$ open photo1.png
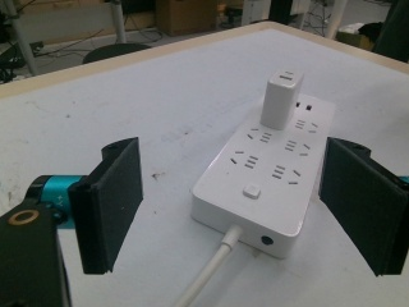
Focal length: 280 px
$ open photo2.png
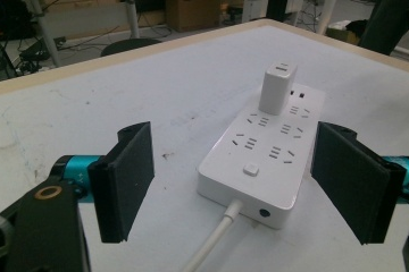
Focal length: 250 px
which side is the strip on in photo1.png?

Right.

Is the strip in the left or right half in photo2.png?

Right.

